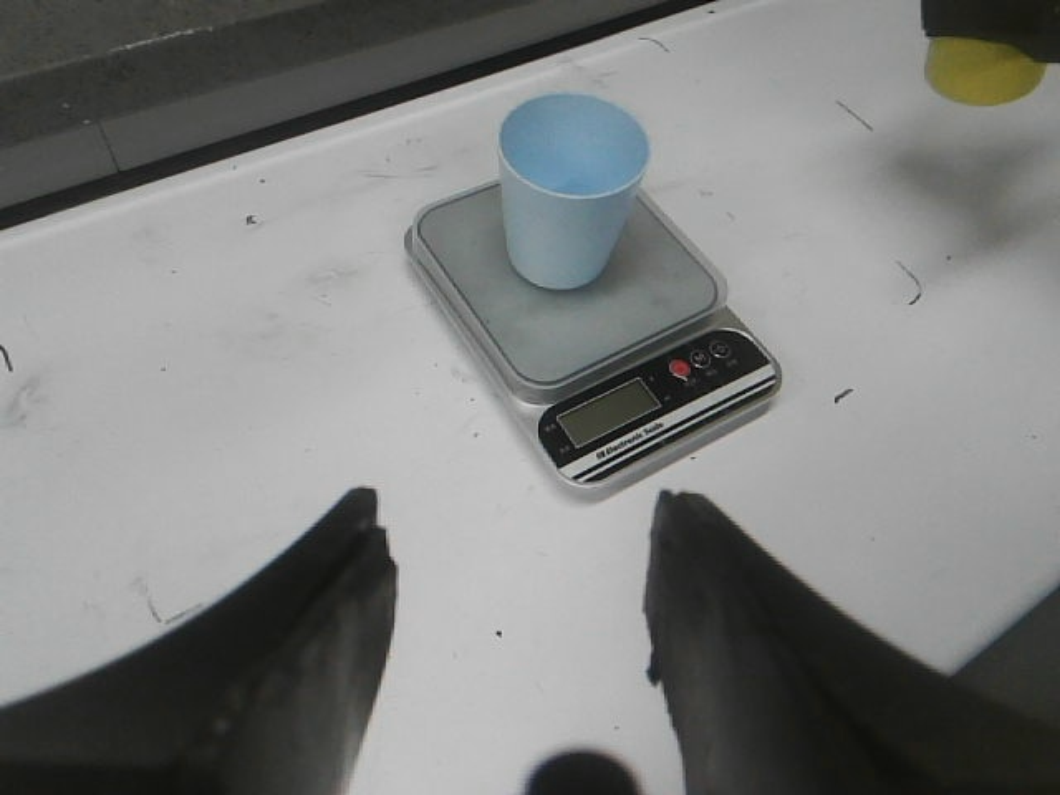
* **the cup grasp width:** 6.4cm.
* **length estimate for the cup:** 9.9cm.
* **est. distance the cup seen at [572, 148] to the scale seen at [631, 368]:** 12.2cm.
